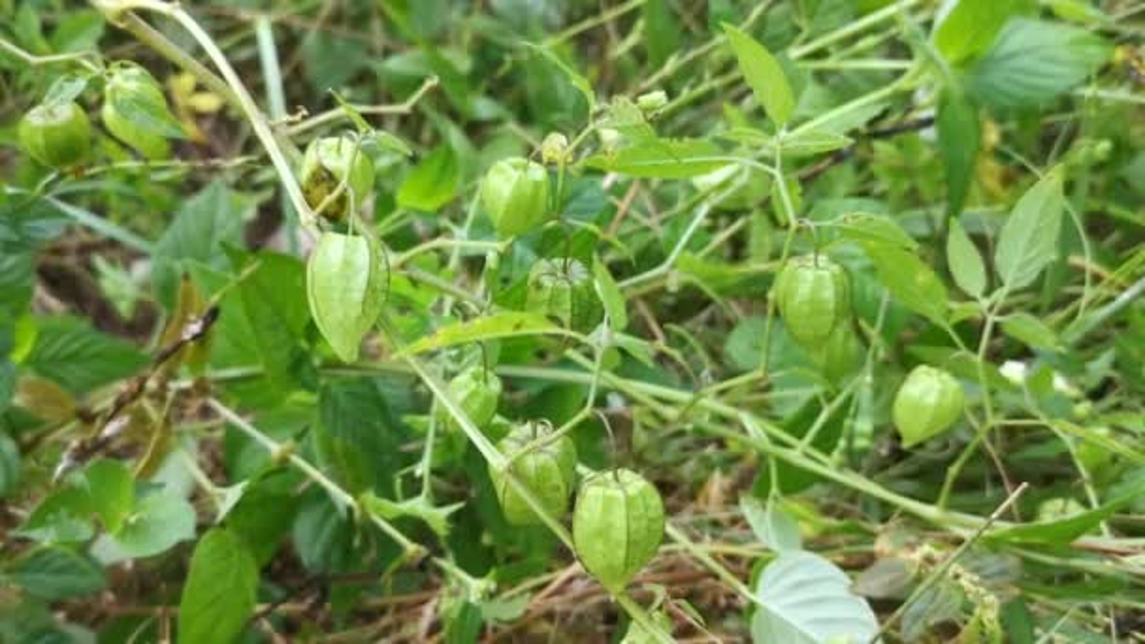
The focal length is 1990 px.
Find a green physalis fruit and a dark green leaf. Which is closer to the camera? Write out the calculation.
Green physalis fruit: pixel (345, 289), depth ≈ 41.9 cm
Dark green leaf: pixel (1031, 232), depth ≈ 50.7 cm
Depths: 41.9 < 50.7
Answer: green physalis fruit
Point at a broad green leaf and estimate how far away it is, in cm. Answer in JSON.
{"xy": [486, 330], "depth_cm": 41.3}
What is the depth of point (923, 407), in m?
0.50
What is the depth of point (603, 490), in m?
0.42
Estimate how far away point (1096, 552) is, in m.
0.52
